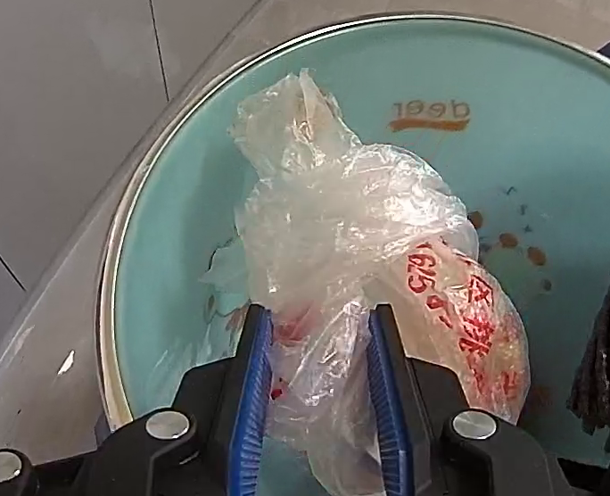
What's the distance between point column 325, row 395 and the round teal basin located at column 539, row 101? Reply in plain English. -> Roughly 7 inches in a straight line.
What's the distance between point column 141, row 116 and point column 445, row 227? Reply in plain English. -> Roughly 31 inches in a straight line.
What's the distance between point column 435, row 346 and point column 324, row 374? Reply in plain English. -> Roughly 1 inch in a straight line.
